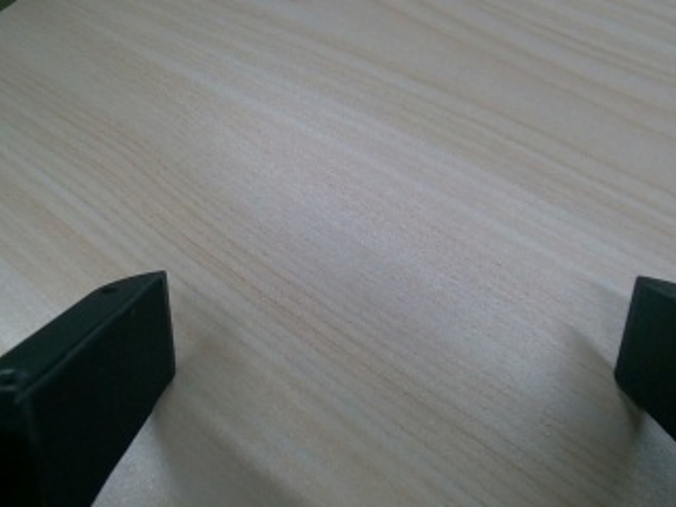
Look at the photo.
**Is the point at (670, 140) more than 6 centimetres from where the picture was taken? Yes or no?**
Yes.

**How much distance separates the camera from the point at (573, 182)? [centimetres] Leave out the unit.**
12

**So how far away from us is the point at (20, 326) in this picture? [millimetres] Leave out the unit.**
104

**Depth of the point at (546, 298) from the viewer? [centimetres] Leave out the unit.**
10

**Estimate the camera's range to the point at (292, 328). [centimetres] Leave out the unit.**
10

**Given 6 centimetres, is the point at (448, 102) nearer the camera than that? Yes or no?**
No.

